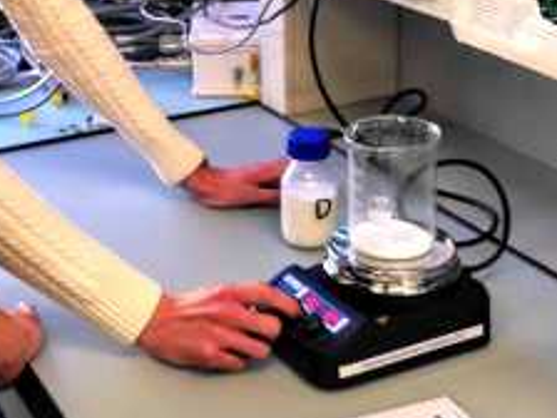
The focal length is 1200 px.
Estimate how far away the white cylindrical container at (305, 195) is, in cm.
139.7
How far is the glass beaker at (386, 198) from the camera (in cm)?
143.1
